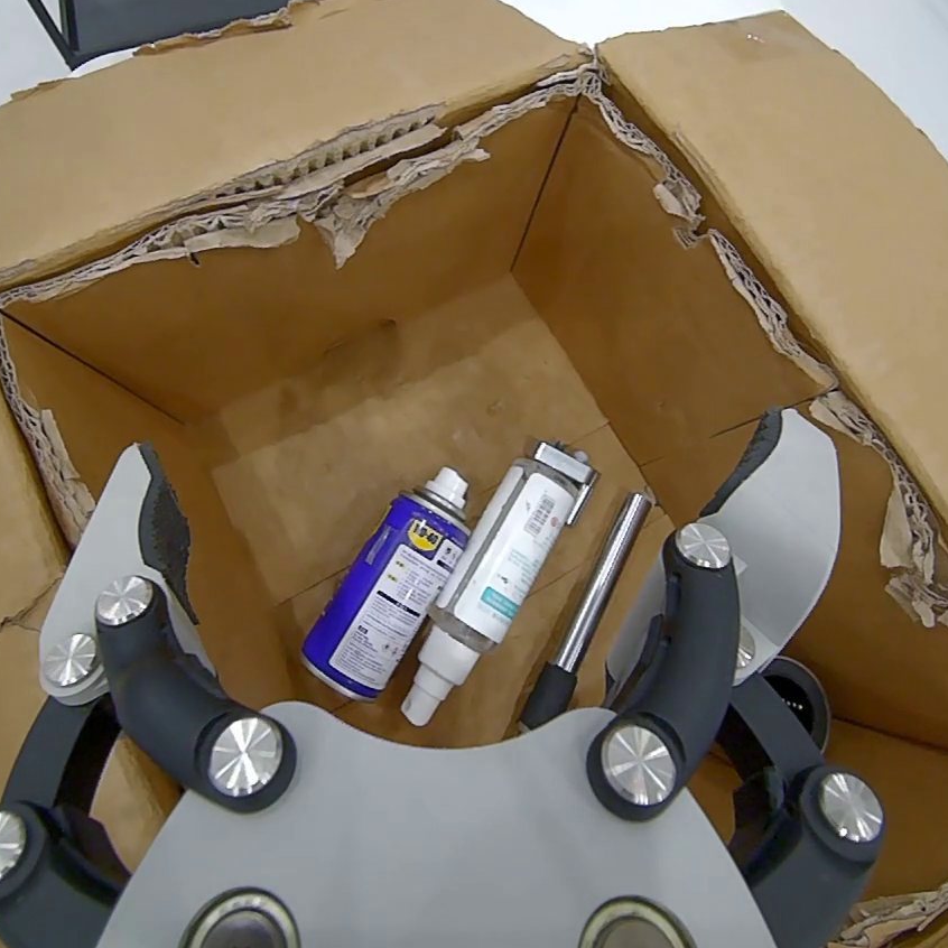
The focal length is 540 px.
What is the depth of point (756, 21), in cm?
22.6
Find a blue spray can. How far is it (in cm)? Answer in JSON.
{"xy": [389, 593], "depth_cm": 25.0}
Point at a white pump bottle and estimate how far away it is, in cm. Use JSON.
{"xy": [494, 568], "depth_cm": 26.2}
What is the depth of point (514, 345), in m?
0.334
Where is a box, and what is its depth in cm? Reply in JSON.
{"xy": [628, 267], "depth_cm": 24.8}
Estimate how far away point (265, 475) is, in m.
0.302
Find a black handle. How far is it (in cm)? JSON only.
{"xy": [603, 581], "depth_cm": 29.1}
